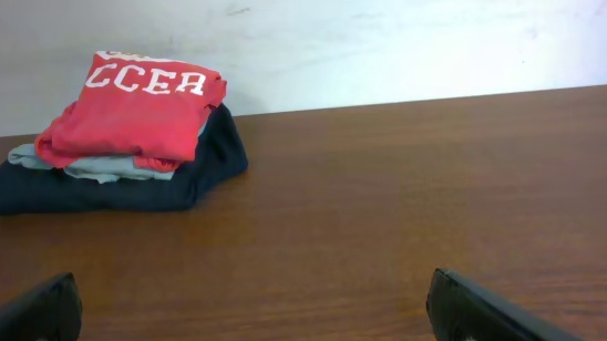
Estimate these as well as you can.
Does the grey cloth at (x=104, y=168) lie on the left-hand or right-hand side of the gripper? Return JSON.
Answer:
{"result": "left"}
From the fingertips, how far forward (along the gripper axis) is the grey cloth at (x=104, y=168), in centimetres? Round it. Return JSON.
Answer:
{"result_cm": 28}
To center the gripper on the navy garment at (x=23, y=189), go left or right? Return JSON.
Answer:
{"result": "left"}
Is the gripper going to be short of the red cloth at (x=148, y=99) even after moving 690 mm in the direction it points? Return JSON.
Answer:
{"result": false}
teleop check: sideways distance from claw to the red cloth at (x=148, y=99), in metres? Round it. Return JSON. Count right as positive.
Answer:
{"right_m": -0.12}
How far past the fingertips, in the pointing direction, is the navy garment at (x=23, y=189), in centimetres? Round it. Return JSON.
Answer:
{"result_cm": 29}
